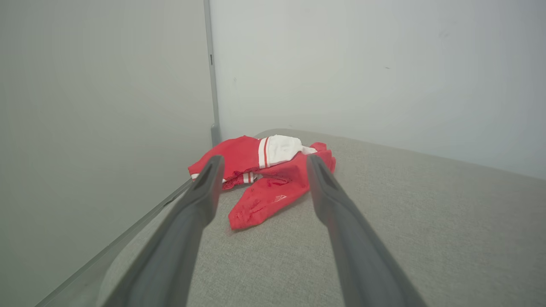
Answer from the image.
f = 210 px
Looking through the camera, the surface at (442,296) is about 7.7 inches away.
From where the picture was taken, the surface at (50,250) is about 18.3 inches away.
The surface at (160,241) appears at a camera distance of 2.4 inches.
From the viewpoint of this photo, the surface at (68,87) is 17.3 inches away.
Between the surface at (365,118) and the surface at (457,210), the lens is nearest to the surface at (457,210).
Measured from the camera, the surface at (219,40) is 30.6 inches away.
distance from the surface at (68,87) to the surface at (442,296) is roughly 28.5 inches
